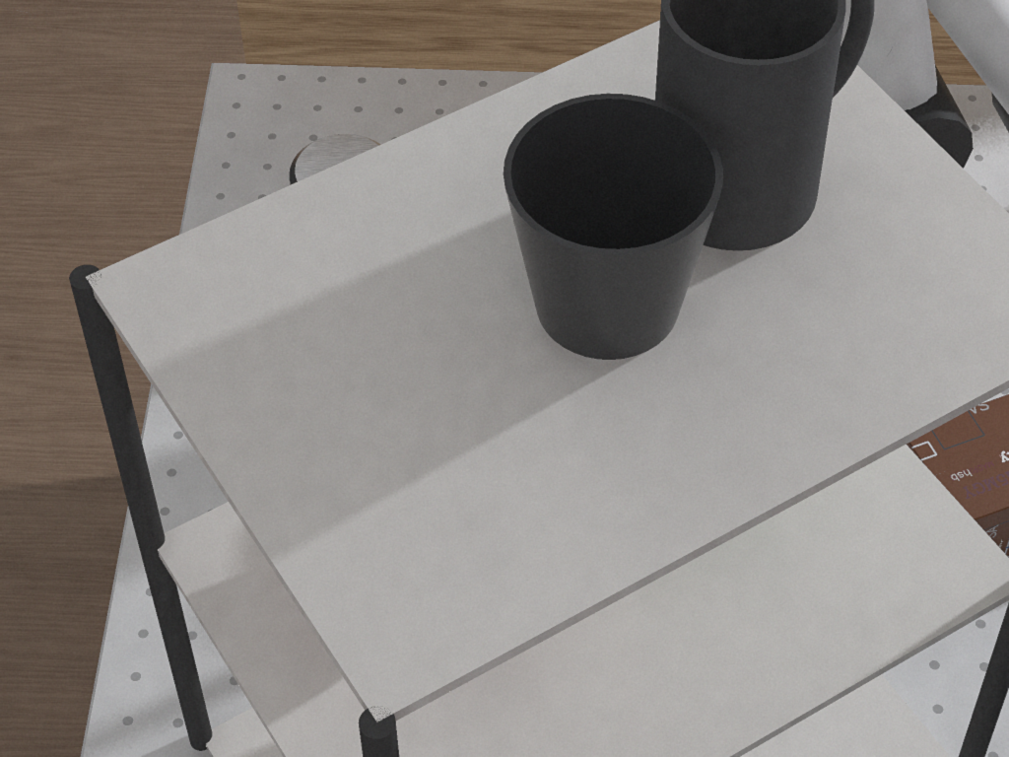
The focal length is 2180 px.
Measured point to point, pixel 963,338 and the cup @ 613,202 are 0.5ft apart.
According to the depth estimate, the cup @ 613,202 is 3.0ft from the camera.
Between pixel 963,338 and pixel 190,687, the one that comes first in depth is pixel 963,338.
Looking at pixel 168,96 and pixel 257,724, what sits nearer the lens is pixel 257,724.
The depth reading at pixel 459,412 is 2.9ft.
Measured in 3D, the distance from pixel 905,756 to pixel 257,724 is 1.2ft.
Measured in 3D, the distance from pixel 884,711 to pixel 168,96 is 5.1ft.
